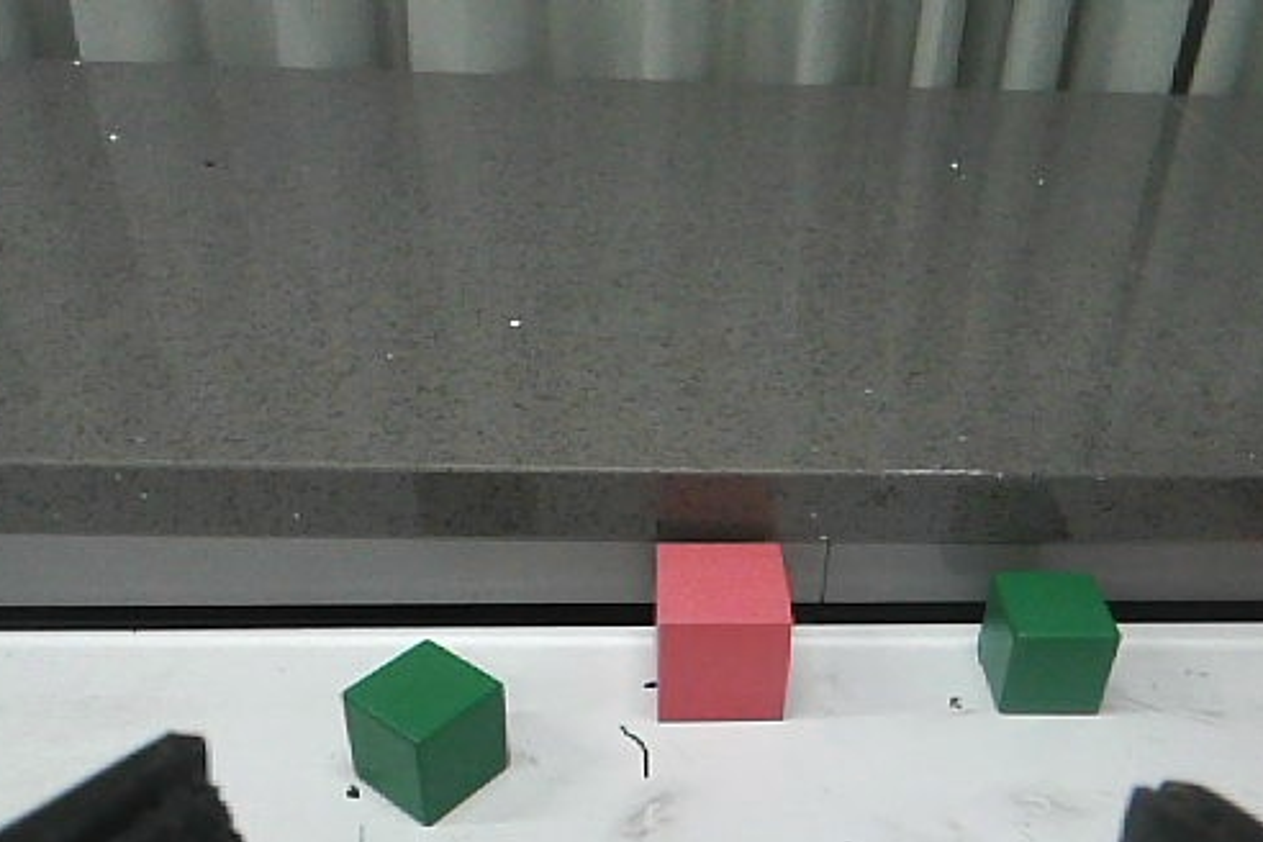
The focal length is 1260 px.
Query: How far back from the lens is the green cube at column 424, row 717? Tell me briefly.
Result: Somewhere near 0.509 m.
Query: How wide does the hand have to open to take the green cube at column 424, row 717? Tell me briefly.
Result: Something like 0.070 m.
